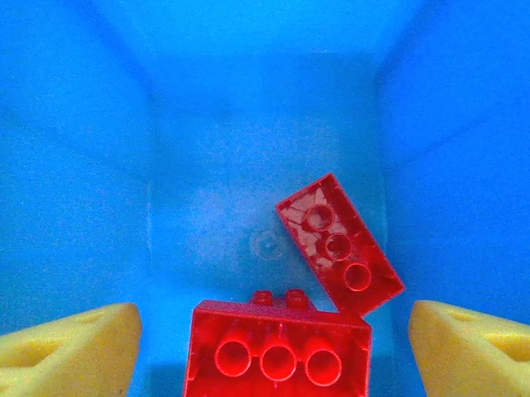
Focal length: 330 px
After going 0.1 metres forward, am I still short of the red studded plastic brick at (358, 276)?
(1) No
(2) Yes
(1)
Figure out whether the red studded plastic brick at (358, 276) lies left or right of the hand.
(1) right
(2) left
(1)
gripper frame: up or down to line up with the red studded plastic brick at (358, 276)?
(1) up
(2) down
(2)
